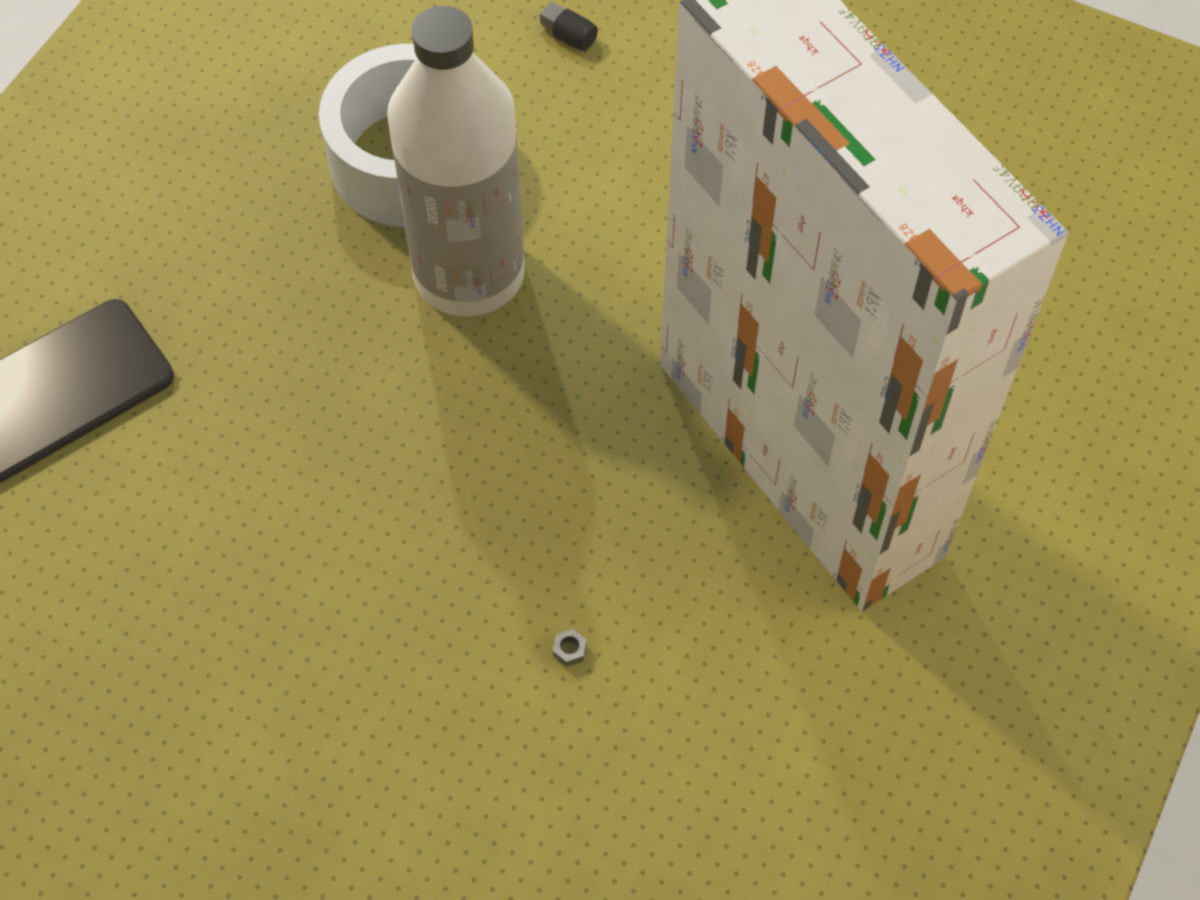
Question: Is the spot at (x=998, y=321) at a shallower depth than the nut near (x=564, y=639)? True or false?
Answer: true

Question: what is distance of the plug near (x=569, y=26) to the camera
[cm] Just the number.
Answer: 115.2

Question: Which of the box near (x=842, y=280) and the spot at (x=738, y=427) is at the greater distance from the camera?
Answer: spot at (x=738, y=427)

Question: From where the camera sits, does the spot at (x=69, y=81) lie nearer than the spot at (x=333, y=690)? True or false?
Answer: false

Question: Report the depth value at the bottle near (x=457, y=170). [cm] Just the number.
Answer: 94.7

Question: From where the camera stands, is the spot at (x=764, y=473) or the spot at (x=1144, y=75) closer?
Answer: spot at (x=764, y=473)

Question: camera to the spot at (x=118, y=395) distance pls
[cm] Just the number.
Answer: 103.2

